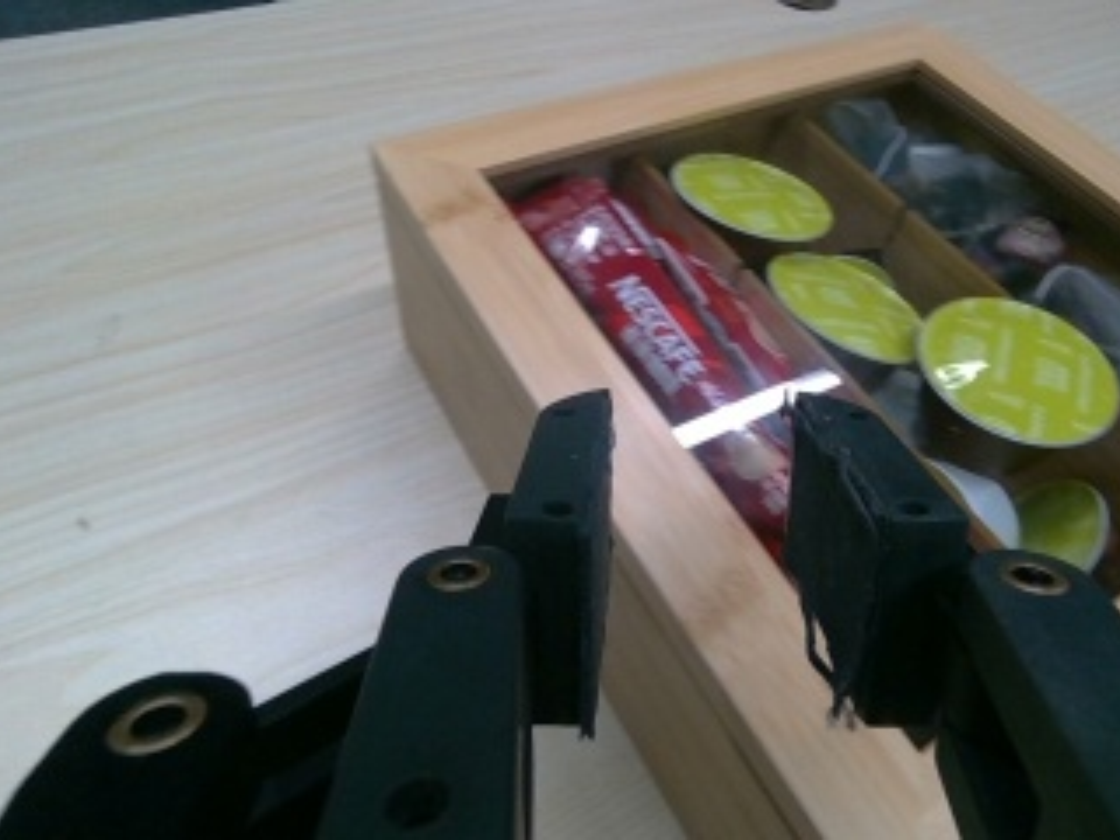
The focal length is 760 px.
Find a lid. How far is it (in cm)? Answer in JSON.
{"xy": [1020, 372], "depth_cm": 20.1}
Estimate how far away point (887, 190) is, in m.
0.254
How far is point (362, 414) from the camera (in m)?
0.266
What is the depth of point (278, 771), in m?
0.064
